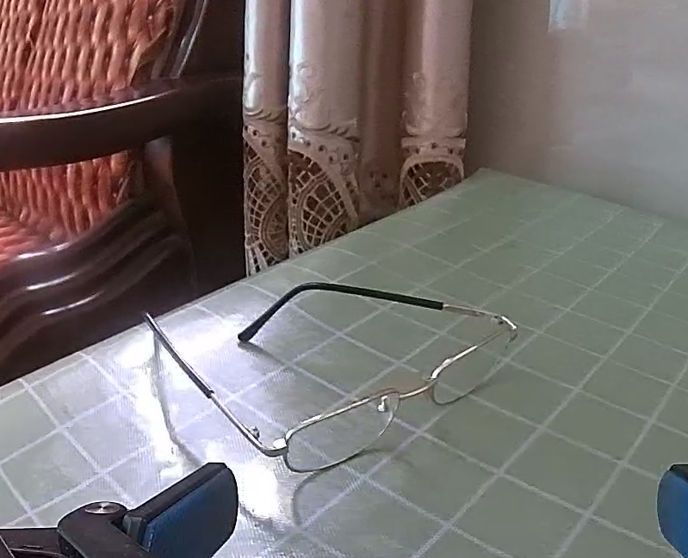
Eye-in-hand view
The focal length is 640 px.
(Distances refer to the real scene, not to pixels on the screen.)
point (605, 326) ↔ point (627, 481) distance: 12.1 cm
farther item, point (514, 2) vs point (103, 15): point (103, 15)
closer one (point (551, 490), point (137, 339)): point (551, 490)
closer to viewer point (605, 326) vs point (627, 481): point (627, 481)
